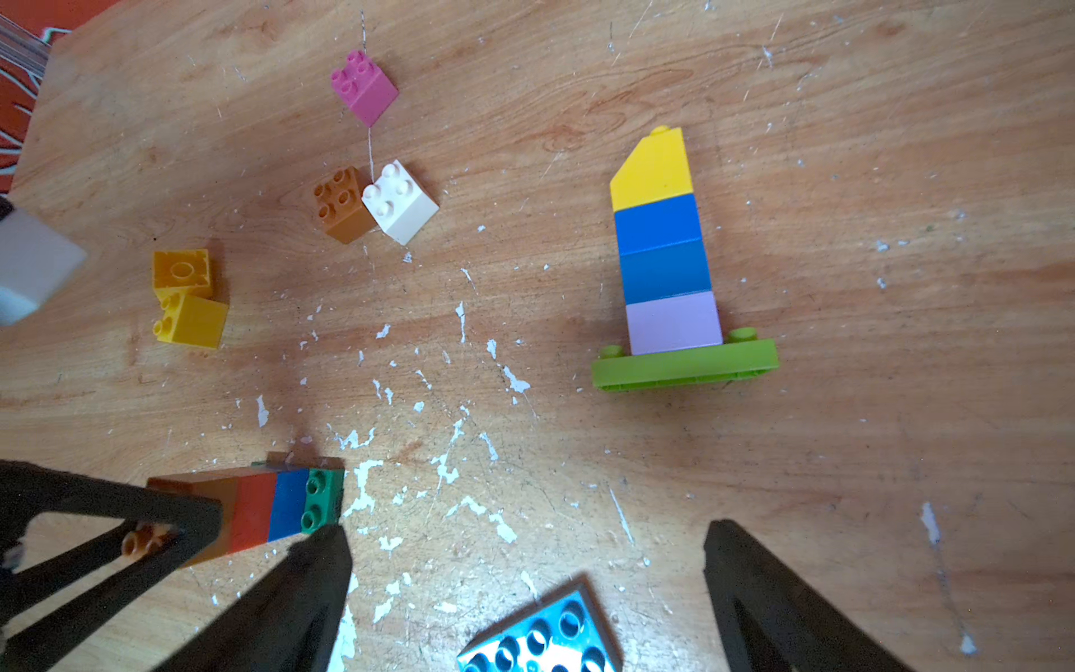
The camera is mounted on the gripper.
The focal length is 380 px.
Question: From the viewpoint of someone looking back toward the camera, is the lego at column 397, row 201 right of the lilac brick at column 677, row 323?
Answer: Yes.

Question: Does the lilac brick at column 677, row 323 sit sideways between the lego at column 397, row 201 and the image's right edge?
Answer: Yes.

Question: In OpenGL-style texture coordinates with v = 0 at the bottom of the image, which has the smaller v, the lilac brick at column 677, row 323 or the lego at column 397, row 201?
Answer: The lilac brick.

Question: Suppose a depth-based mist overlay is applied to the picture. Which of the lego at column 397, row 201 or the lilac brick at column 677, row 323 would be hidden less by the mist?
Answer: The lilac brick.

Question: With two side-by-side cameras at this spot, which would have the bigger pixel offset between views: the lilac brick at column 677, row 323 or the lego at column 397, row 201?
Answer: The lilac brick.

